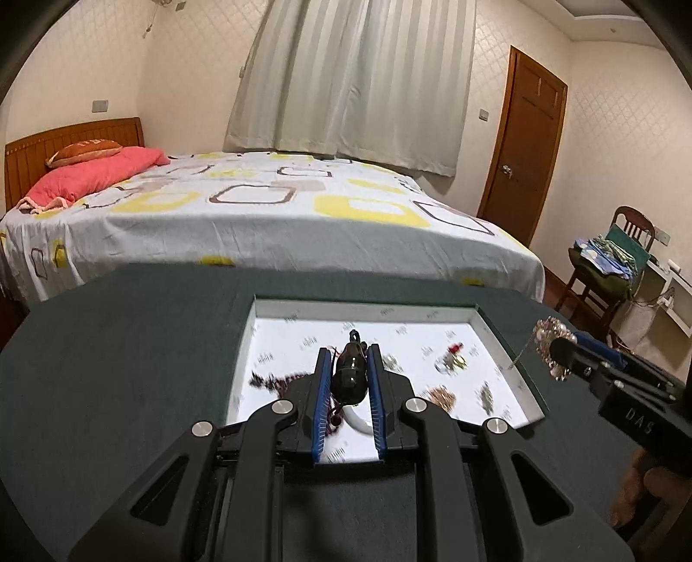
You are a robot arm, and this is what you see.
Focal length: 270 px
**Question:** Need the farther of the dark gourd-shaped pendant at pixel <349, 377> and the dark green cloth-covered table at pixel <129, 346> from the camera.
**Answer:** dark green cloth-covered table

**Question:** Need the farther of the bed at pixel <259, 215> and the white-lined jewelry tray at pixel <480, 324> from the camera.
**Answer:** bed

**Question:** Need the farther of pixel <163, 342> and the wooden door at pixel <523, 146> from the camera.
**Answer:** wooden door at pixel <523, 146>

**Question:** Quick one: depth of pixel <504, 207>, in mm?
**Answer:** 2016

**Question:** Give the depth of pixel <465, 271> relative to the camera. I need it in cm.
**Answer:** 57.2

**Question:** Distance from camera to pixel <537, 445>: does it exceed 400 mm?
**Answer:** No

